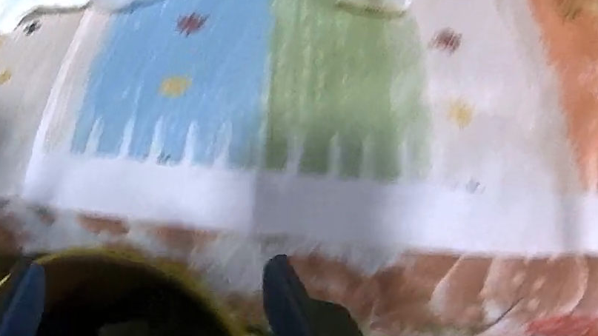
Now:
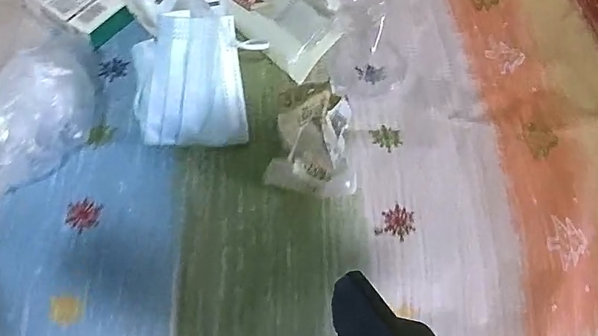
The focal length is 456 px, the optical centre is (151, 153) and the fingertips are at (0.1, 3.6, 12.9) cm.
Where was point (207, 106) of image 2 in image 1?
out of view
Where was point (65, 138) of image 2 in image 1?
out of view
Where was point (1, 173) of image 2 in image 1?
out of view
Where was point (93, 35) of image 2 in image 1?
out of view
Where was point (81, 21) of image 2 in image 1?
out of view
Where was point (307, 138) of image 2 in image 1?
out of view
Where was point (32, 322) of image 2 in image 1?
[143, 96]
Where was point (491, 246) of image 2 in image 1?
[532, 73]
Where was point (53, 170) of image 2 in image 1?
out of view
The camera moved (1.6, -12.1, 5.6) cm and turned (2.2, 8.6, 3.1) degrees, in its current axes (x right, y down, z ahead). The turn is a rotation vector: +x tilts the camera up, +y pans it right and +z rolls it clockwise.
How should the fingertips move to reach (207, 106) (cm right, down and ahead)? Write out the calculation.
Match in image 1: out of view, so can't triangulate
Depth ~ 27.3 cm
Right of the camera = (x - centre x) * depth / focal length = (207 - 151) * 27.3 / 456 = 3.4 cm
Down from the camera = (y - centre y) * depth / focal length = (106 - 153) * 27.3 / 456 = -2.8 cm
Offset = (right, down, depth) - fingertips = (3.4, -2.8, 27.3) - (0.1, 3.6, 12.9) = (3.3, -6.4, 14.4) cm
Is that point where the fingertips would close? no
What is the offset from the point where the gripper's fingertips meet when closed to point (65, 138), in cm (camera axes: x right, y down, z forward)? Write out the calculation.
Match in image 1: out of view, so can't triangulate
Depth ~ 27.6 cm
Right of the camera = (x - centre x) * depth / focal length = (65 - 151) * 27.6 / 456 = -5.2 cm
Down from the camera = (y - centre y) * depth / focal length = (138 - 153) * 27.6 / 456 = -0.9 cm
Offset = (right, down, depth) - fingertips = (-5.2, -0.9, 27.6) - (0.1, 3.6, 12.9) = (-5.3, -4.5, 14.7) cm
Is that point where the fingertips would close? no
